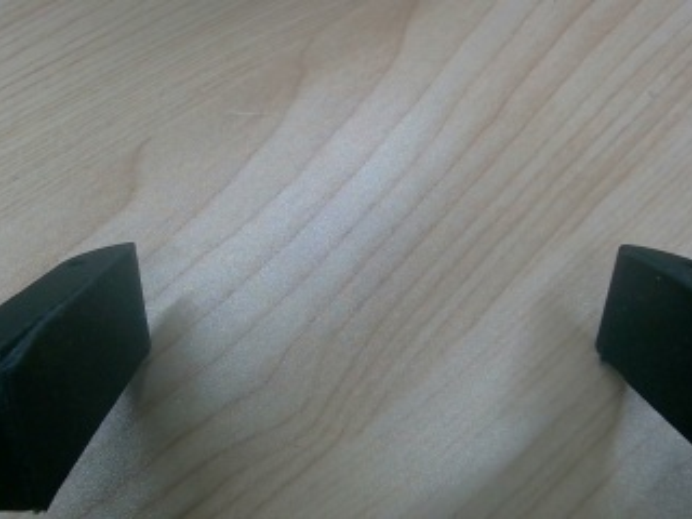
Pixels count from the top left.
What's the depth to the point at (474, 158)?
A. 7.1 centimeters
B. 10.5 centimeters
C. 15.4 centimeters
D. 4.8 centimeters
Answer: C
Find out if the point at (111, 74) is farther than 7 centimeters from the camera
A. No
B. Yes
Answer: B
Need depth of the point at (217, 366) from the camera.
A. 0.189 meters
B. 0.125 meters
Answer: B
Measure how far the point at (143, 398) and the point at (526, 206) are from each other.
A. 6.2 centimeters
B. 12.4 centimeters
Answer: B
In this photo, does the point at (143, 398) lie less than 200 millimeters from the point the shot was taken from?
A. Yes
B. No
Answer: A
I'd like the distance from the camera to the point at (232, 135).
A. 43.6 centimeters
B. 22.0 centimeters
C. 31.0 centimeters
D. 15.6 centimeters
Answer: D
